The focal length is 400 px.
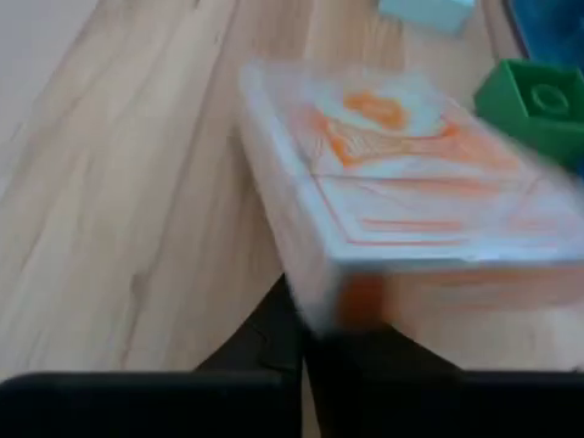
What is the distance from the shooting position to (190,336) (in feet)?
0.299

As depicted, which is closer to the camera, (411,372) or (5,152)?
(411,372)

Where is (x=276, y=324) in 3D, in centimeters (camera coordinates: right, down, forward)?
(-0.3, 1.9, 7.2)

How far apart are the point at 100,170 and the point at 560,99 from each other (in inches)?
6.42

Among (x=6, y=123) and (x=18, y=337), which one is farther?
(x=6, y=123)

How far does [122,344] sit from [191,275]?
0.022m

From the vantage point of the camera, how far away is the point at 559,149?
148 millimetres

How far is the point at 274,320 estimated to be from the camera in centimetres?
7.4

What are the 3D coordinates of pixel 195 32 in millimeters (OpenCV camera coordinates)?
(-34, -65, 135)

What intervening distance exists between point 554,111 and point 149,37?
0.146 metres

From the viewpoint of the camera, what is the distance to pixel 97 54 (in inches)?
4.81

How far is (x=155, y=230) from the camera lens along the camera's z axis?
3.96 inches

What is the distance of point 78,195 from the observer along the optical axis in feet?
0.330

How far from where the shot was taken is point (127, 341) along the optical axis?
0.288ft

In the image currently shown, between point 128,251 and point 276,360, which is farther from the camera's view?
point 128,251

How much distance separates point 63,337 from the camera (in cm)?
8.5

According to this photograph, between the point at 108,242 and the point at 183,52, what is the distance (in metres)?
0.070
